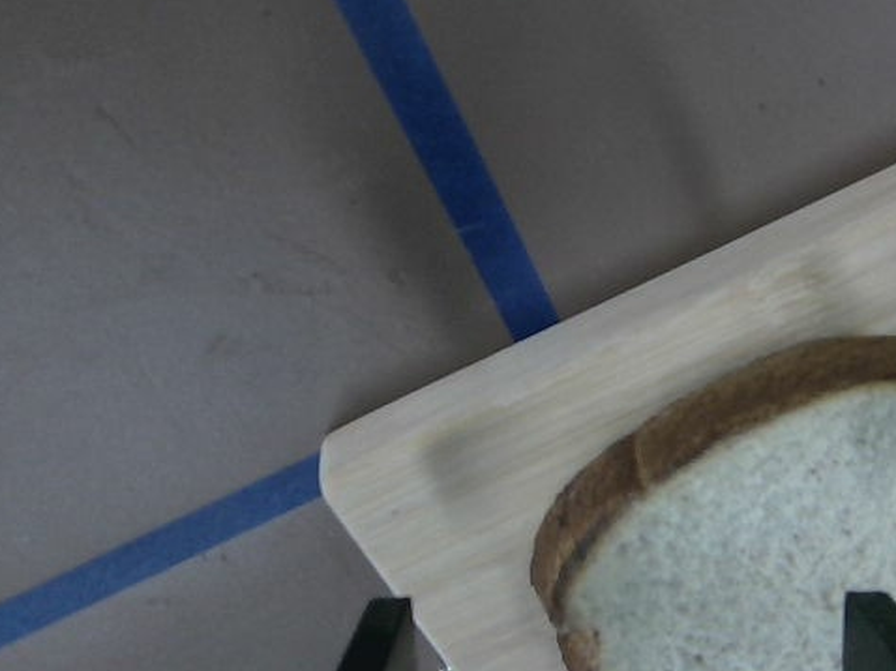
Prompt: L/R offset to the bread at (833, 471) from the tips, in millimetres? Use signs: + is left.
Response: -40

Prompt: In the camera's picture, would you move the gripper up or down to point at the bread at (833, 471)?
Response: up

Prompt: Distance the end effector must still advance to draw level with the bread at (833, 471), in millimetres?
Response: 9

